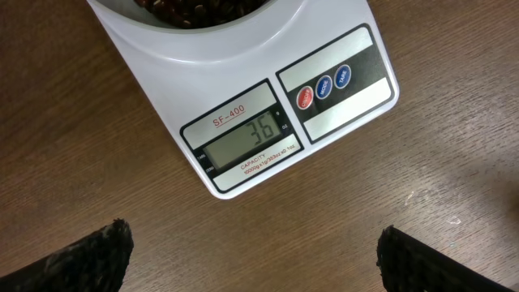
Need to align with the scale at (265, 83): what's my horizontal and vertical correction? Answer in a sentence.
For the TCP to aim directly at the scale at (265, 83), the required in-plane correction is 0.2 in right and 1.3 in up.
in gripper frame, up/down to the display at (258, 130)? Answer in a sentence.
The gripper's vertical error to the display at (258, 130), expressed in its own frame, is 0.1 in up.
From the tips of the fingers, how far forward along the approach axis is the display at (258, 130)? Answer in a sentence.
Measured along the approach axis, the fingertips are short of the display at (258, 130) by 3.8 in.
